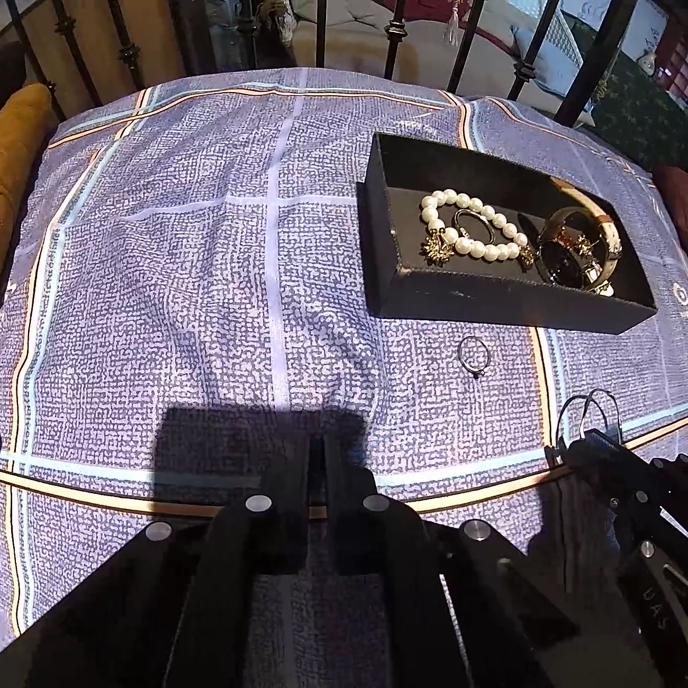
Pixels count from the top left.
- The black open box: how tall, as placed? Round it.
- Roughly 4cm.
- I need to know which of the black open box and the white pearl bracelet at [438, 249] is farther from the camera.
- The white pearl bracelet.
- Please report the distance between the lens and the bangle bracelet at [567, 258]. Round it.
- Roughly 16cm.
